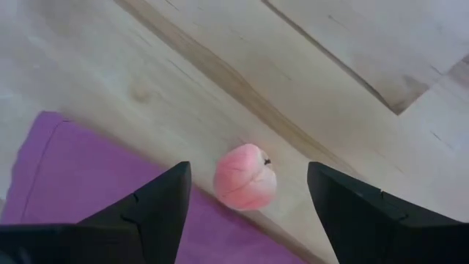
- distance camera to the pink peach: 11.6 cm.
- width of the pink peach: 3.3 cm.
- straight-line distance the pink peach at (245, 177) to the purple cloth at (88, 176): 10.5 cm.
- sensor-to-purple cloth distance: 15.1 cm.
